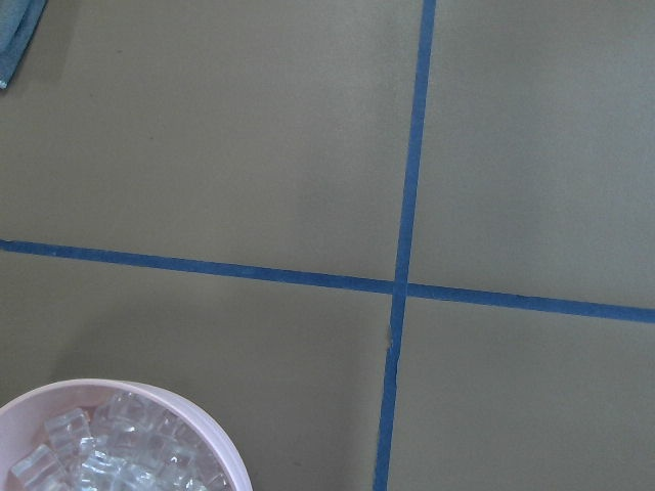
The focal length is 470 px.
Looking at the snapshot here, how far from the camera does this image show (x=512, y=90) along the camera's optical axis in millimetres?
370

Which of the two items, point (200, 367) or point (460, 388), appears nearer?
point (460, 388)

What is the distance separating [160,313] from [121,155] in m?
0.139

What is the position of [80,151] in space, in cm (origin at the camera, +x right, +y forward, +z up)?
(-21.4, 40.8, 8.0)

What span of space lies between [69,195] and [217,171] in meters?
0.132

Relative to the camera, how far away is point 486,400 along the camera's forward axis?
0.346 metres

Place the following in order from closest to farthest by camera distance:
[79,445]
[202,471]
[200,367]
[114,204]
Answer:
1. [202,471]
2. [79,445]
3. [200,367]
4. [114,204]

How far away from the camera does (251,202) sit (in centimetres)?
38.4

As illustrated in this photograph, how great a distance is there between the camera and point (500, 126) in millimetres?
368

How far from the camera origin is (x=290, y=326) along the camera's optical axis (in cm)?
36.9

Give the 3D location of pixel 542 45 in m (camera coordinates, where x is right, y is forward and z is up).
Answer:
(0.168, 0.371, 0.156)

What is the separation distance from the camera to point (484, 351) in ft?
1.148

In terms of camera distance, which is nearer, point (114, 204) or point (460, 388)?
point (460, 388)

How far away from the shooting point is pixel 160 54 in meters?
0.410

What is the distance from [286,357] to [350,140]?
0.179 meters

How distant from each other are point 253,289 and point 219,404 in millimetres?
92

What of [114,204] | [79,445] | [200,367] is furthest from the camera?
[114,204]

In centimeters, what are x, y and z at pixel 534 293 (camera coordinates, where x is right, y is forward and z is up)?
(15.3, 35.1, -3.6)

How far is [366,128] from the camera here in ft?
1.247

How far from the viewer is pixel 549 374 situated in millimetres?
343

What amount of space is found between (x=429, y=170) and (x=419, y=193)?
0.020 m

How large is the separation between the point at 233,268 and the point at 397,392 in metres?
0.159

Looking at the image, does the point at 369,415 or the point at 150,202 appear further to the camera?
the point at 150,202
